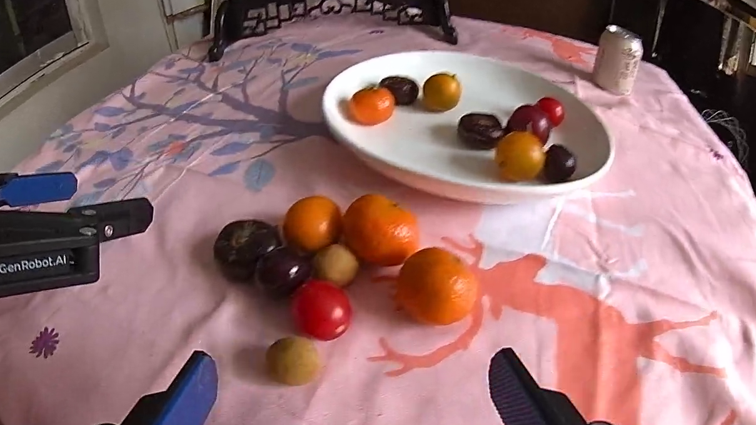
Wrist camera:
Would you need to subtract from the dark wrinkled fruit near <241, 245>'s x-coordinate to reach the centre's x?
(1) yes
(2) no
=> (2) no
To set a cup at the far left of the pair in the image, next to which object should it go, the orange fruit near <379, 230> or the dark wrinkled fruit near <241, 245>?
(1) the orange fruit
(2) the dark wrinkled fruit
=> (2) the dark wrinkled fruit
